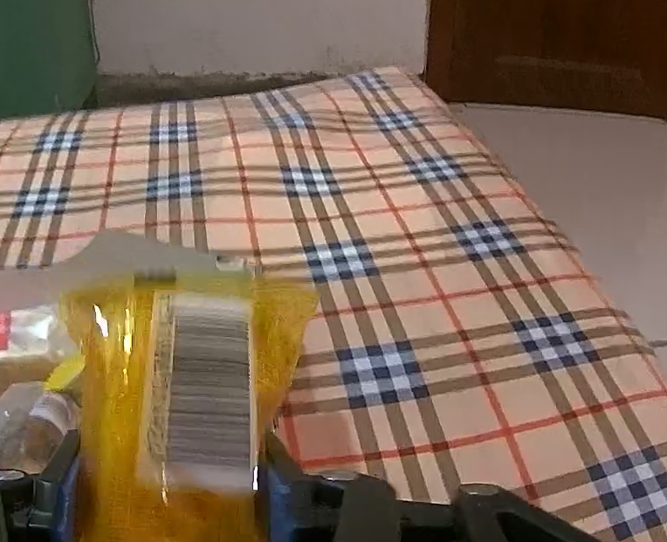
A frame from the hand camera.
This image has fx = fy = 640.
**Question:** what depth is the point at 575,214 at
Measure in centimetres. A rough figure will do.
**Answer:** 133

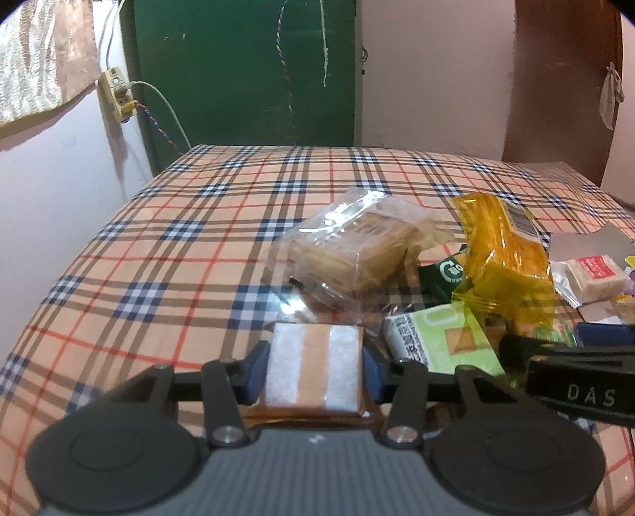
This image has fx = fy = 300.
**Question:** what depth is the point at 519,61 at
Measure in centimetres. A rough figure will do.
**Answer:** 93

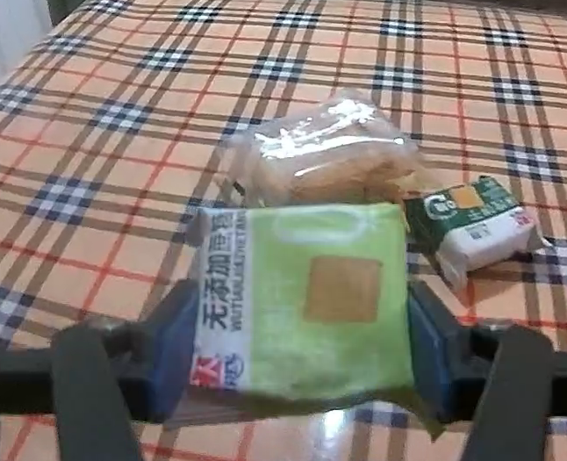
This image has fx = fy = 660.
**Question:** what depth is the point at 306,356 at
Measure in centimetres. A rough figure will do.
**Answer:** 12

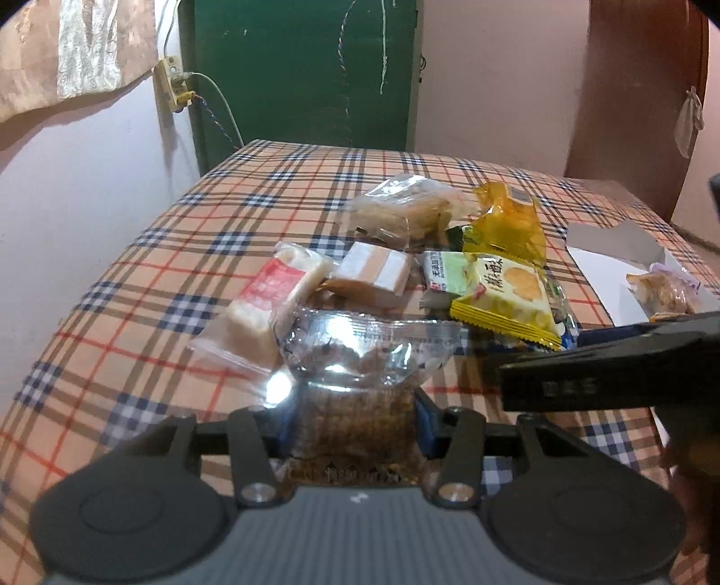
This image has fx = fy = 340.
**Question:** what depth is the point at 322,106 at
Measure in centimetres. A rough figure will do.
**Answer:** 69

